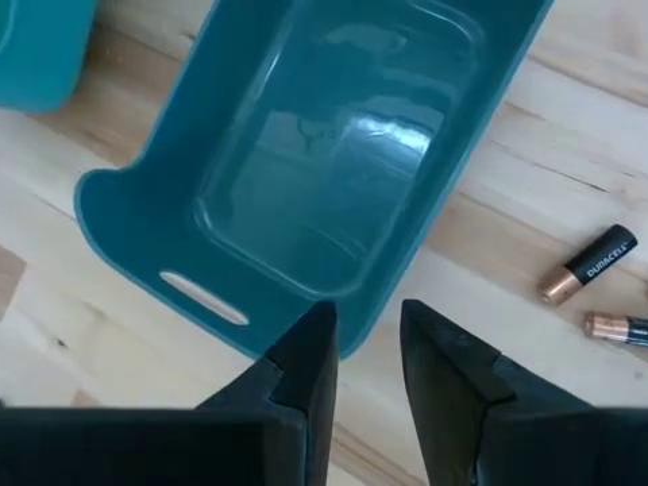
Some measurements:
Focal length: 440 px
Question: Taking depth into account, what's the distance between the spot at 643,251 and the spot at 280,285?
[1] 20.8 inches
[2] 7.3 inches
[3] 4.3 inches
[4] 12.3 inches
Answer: [2]

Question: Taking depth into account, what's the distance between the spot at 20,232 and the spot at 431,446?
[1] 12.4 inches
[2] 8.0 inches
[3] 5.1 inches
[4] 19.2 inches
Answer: [1]

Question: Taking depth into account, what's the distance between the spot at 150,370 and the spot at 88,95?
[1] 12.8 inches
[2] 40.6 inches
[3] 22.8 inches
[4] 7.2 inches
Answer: [4]

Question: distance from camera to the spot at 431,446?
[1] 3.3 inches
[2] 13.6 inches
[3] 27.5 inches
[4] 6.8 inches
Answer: [1]

